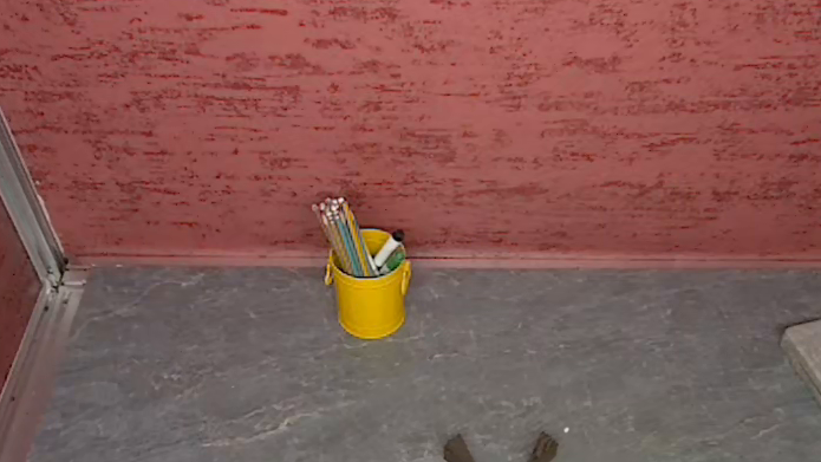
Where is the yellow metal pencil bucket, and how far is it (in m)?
(371, 307), 1.119 m
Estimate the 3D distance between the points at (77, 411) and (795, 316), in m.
0.964
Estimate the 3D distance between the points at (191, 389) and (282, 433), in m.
0.140
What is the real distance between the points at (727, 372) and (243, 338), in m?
0.642
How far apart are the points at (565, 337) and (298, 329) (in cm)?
36.2
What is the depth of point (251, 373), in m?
1.110
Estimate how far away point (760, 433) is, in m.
1.057
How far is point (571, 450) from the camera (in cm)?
103.9
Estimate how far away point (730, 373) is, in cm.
111.8
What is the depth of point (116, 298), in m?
1.195
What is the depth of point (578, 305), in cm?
119.5
